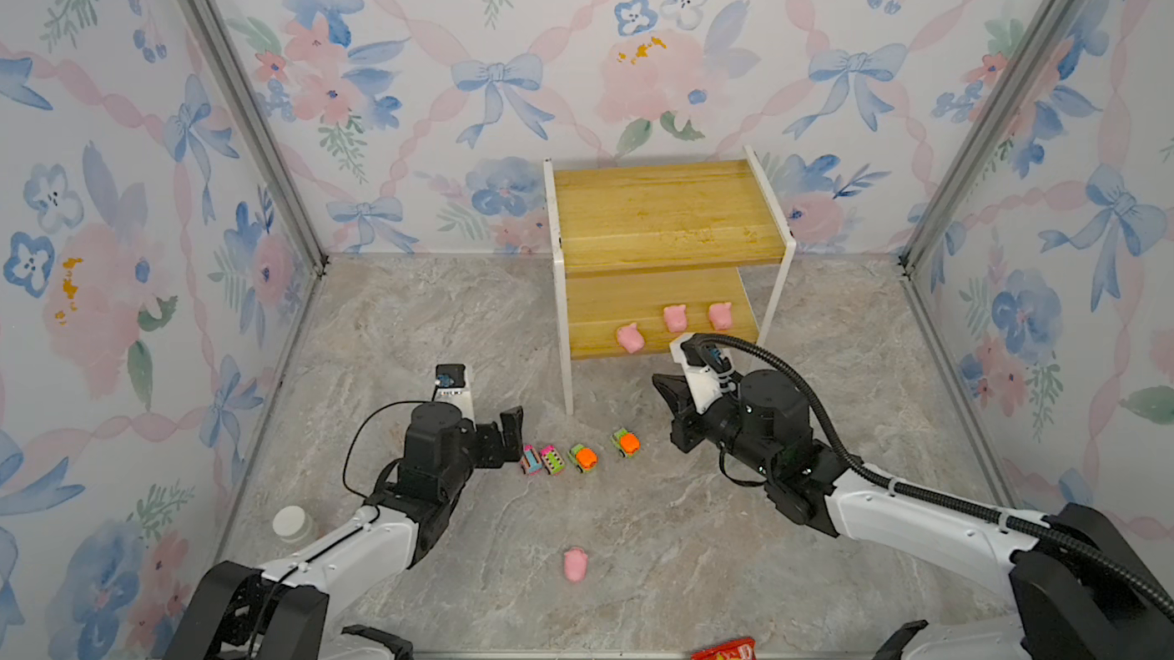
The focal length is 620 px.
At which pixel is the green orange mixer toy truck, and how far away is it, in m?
(585, 458), 0.930 m
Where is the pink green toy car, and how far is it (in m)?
(554, 463), 0.922 m
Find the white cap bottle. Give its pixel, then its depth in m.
(289, 523), 0.817 m
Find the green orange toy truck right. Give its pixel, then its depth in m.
(627, 443), 0.948 m
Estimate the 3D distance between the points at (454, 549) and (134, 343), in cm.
48.2
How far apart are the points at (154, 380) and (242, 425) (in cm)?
23.5
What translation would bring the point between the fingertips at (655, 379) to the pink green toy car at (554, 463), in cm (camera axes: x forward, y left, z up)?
8.8, 13.9, -13.3
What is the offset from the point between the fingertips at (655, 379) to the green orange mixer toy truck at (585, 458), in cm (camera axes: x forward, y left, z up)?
9.6, 9.3, -12.7
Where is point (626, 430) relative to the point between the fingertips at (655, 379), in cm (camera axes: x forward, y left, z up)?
14.1, 2.8, -9.2
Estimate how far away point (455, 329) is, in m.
1.119
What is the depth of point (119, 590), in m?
0.735
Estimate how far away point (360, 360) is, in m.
1.076
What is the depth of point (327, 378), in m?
1.055
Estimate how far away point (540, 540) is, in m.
0.884
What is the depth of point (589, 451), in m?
0.934
